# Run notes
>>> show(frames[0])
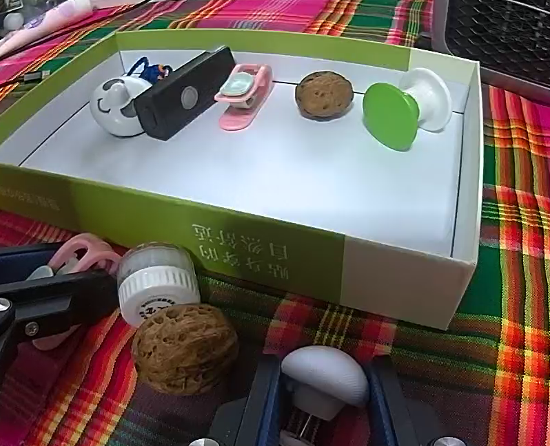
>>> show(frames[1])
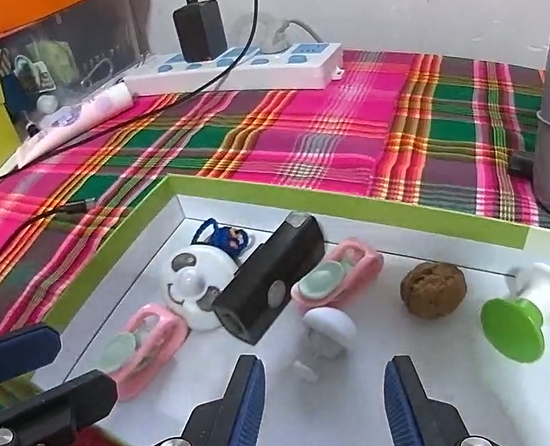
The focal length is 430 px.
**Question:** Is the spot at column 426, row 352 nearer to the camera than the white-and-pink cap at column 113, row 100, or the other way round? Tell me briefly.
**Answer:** That's the spot at column 426, row 352.

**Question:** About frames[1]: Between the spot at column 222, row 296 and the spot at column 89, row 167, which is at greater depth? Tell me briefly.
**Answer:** The spot at column 89, row 167, it's more distant.

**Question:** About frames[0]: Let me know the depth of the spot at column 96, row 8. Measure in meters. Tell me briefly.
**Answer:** Close to 0.467 meters.

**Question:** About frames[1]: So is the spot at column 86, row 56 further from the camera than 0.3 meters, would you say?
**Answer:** Yep.

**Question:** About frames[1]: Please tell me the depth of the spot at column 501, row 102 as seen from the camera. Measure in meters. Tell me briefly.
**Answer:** Estimated at 0.332 meters.

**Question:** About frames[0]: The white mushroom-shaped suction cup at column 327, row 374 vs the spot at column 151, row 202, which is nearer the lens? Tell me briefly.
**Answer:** The white mushroom-shaped suction cup at column 327, row 374 is closer.

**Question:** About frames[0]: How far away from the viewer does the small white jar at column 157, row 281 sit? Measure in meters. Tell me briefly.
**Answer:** Its depth is about 0.123 meters.

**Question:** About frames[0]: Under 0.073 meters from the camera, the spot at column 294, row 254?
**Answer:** Nope.

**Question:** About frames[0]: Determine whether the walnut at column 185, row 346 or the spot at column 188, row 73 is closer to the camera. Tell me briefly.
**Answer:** The walnut at column 185, row 346, by the look of it.

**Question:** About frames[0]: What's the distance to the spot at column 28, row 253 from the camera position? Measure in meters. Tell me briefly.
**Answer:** About 0.136 meters from the camera.

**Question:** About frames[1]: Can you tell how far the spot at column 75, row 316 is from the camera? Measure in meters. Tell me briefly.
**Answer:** It's roughly 0.194 meters from the lens.

